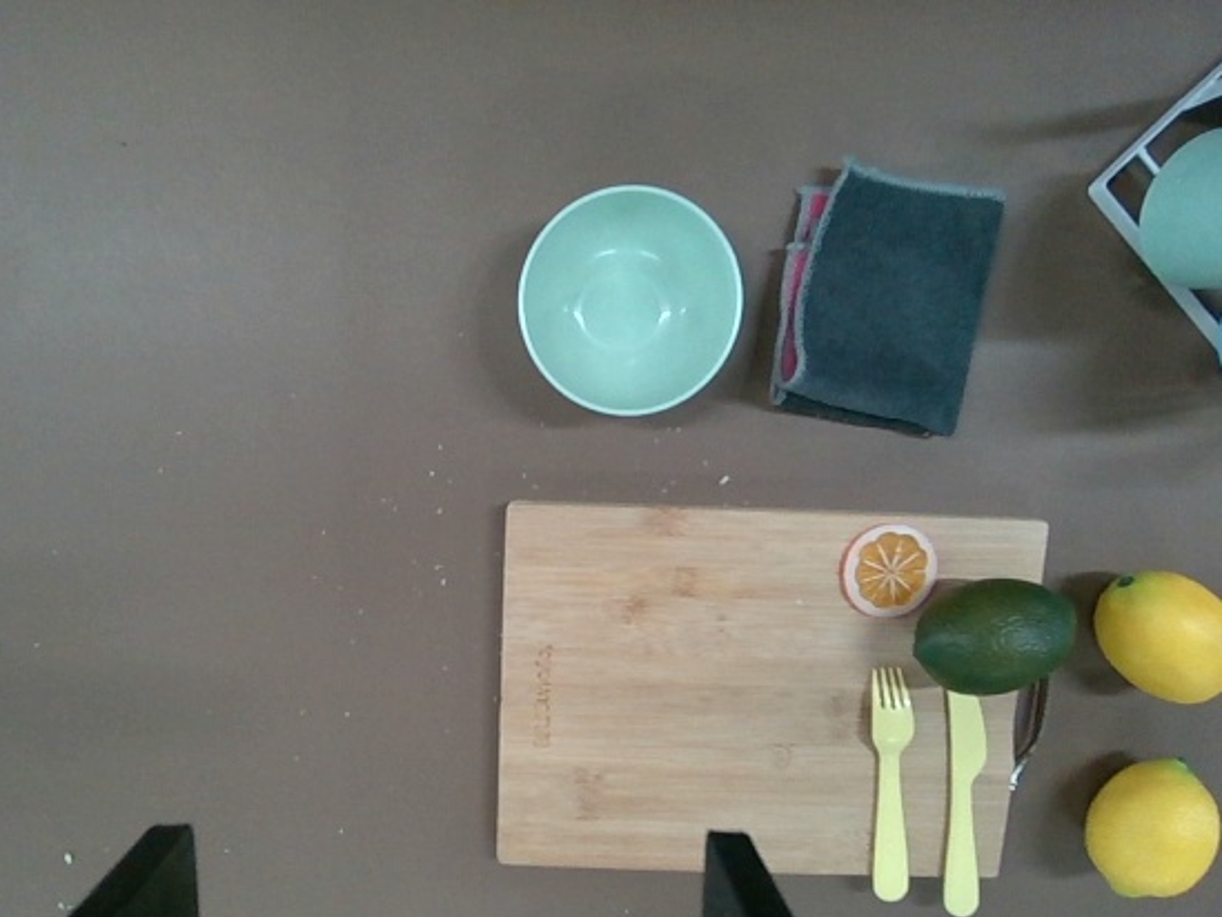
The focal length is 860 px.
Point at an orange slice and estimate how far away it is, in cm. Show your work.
Location: (889, 566)
Edge pixels: (842, 570), (935, 570)
Apparent size = 935 - 842 = 93 px
Physical size ≈ 5.6 cm
Depth = focal length · physical size / apparent size = 860 · 5.6 / 93 = 51.8 cm
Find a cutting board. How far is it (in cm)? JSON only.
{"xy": [684, 651], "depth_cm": 53.4}
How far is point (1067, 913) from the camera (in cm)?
57.4
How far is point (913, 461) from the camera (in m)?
0.524
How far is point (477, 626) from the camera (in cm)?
54.8
